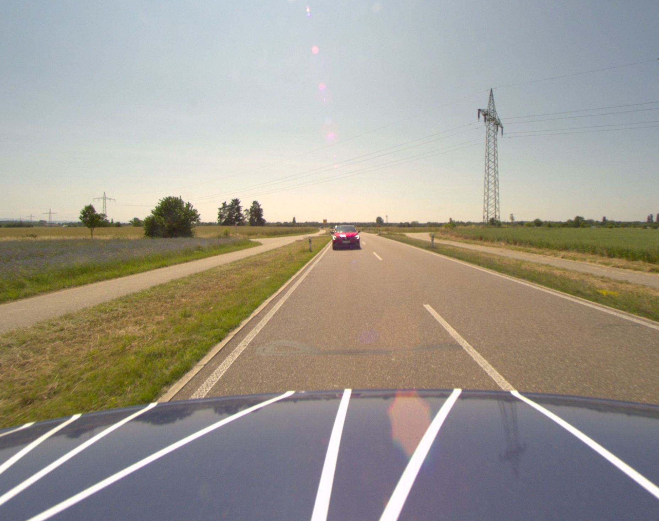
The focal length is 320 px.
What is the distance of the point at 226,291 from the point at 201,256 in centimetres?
1175

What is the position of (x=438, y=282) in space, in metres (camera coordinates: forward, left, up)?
(8.89, -3.03, -0.60)

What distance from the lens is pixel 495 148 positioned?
193 ft

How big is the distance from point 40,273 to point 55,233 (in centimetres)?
5165

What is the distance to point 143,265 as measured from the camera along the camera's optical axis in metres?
15.1

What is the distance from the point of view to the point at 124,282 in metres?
11.8

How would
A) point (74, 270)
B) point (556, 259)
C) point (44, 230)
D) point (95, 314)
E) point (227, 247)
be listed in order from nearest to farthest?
1. point (95, 314)
2. point (74, 270)
3. point (556, 259)
4. point (227, 247)
5. point (44, 230)

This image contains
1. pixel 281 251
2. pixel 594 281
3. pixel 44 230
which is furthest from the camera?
pixel 44 230

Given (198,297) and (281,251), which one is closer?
(198,297)

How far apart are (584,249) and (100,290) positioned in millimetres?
20549

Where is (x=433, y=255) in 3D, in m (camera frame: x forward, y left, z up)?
(15.93, -5.20, 0.26)

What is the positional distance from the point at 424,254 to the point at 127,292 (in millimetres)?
12722

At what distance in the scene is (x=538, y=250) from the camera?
1858 cm

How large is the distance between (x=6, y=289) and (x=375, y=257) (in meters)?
13.0

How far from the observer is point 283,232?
71196 millimetres

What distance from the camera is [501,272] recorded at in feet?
33.0

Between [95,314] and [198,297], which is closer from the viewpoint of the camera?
[95,314]

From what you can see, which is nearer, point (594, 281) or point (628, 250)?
point (594, 281)

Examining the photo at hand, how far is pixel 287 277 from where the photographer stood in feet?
34.7

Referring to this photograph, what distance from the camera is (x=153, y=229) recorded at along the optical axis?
4833cm

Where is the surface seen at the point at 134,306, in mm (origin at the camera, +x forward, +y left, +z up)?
(7830, 4410, -1001)

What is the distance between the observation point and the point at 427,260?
14085 millimetres

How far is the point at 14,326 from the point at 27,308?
1.99 meters
